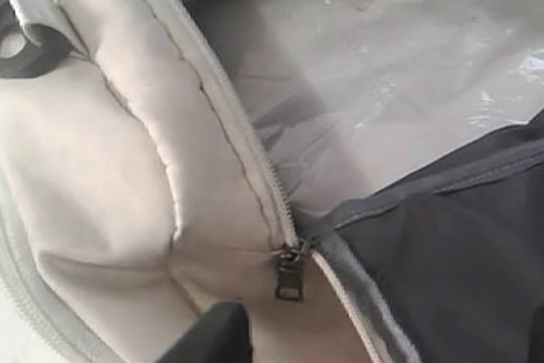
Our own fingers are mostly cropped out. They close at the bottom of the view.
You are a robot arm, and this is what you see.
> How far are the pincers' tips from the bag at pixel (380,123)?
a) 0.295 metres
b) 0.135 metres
a)
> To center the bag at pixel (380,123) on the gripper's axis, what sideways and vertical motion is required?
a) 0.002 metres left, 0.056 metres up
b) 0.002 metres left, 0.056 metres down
b)
